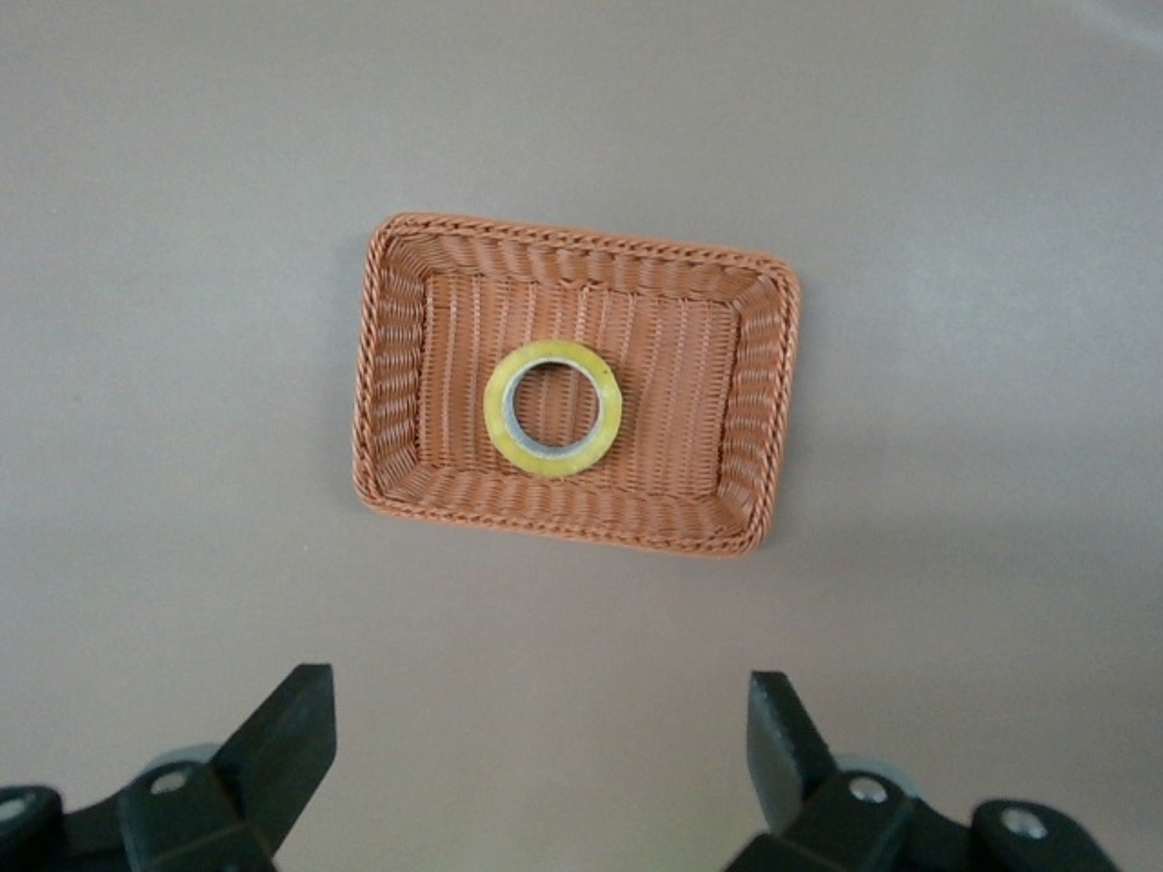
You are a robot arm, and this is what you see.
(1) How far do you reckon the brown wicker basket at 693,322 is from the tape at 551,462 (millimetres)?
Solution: 174 mm
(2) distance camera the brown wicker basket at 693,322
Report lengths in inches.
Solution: 24.1 in
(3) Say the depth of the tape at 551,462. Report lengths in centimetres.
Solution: 58.1 cm
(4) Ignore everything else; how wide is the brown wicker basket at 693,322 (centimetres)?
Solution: 24.5 cm
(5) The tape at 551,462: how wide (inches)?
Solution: 4.4 in
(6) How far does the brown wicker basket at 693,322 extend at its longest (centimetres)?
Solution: 34.6 cm
